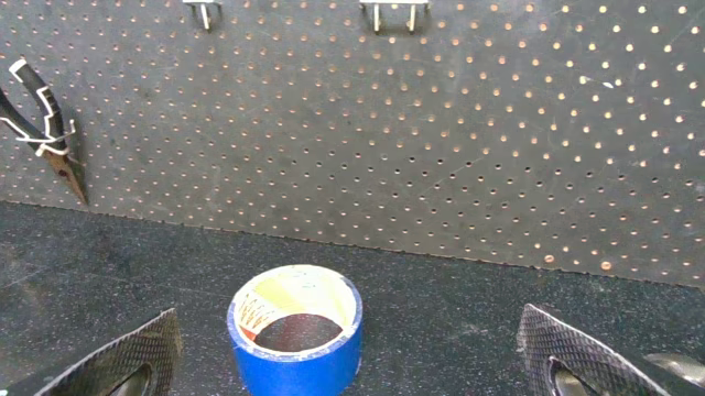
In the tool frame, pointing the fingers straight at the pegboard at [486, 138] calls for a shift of 0.12 metres to the right and 0.03 metres down.
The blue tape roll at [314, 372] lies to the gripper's left.
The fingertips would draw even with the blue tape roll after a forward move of 0.07 metres.
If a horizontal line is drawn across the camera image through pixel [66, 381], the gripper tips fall above it.
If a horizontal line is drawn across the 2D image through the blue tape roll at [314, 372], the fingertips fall above it.
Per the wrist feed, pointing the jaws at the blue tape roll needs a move down.
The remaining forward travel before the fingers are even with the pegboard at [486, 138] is 0.24 metres.
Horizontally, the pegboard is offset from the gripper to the right.
